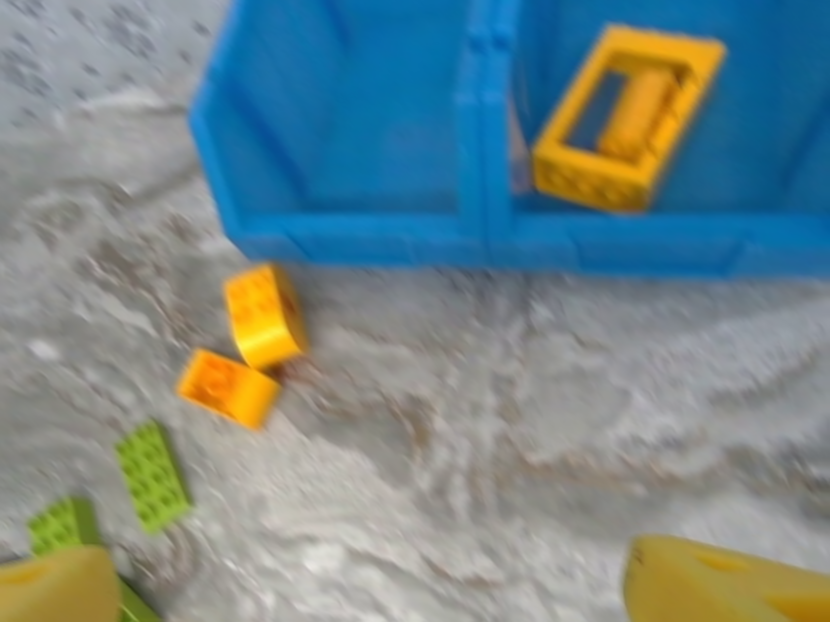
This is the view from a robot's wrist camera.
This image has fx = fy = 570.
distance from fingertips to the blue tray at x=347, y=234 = 0.233 meters
